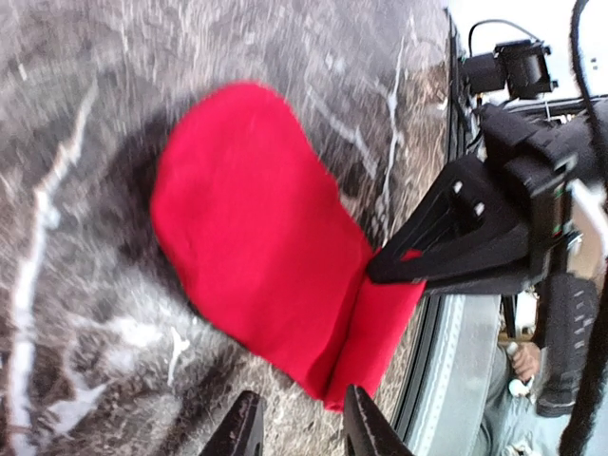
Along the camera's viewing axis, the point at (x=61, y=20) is six centimetres out.
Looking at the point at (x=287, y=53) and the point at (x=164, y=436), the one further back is the point at (x=287, y=53).
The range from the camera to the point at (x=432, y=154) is twenty-eight centimetres.
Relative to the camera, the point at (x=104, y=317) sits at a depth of seven centimetres.
